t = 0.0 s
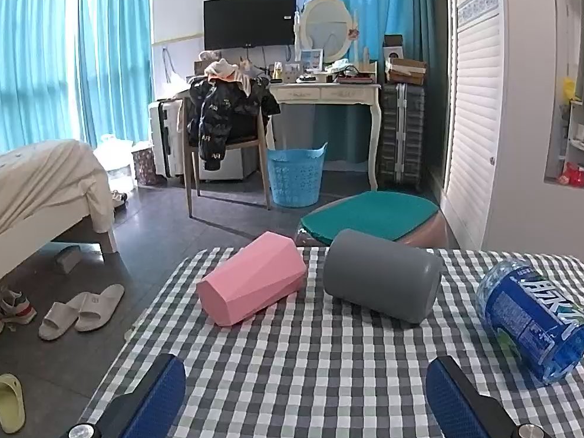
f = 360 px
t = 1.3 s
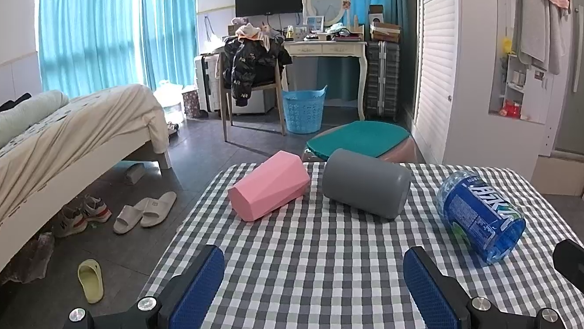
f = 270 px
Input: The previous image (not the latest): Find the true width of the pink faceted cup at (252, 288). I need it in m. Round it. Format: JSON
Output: {"value_m": 0.06}
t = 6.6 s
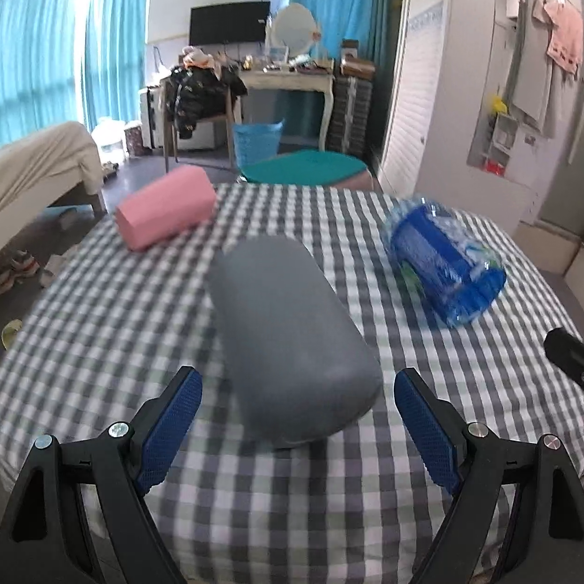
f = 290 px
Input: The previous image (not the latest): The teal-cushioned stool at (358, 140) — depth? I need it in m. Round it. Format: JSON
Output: {"value_m": 0.69}
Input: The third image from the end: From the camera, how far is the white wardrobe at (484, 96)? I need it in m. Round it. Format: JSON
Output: {"value_m": 1.20}
